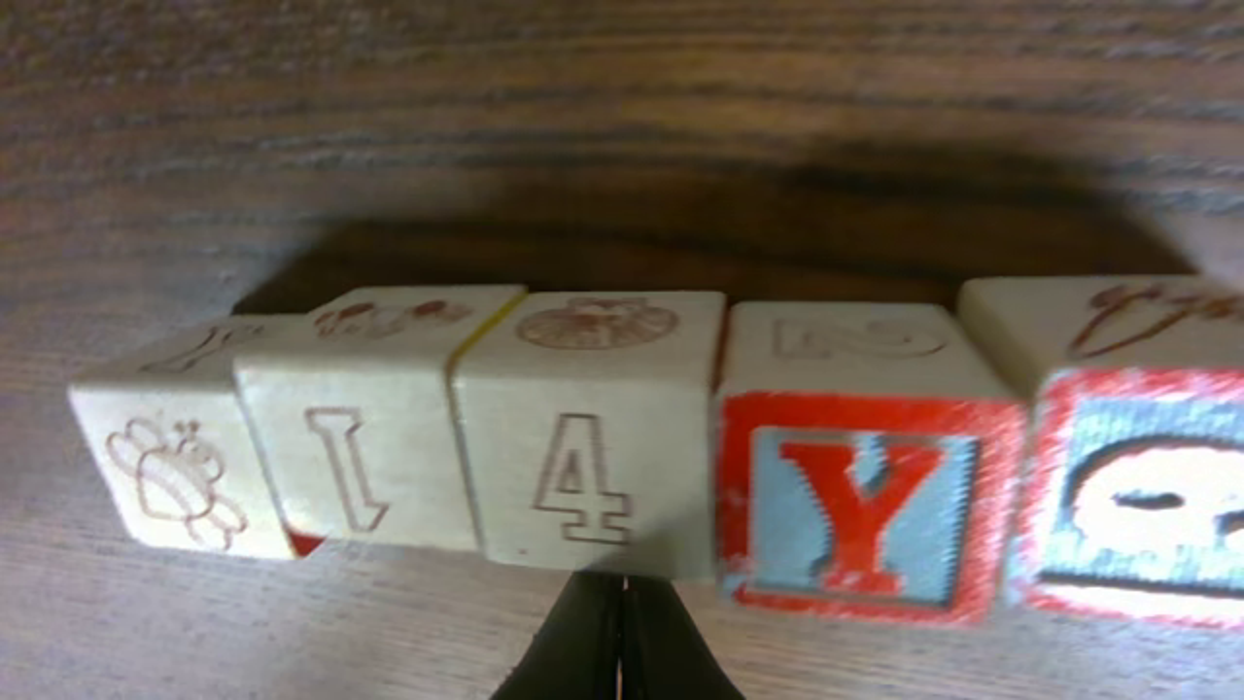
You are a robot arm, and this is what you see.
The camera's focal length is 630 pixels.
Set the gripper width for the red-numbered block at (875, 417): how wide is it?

30 mm

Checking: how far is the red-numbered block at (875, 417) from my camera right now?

64 mm

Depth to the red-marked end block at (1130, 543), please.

63 mm

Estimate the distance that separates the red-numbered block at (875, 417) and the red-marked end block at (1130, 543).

29 mm

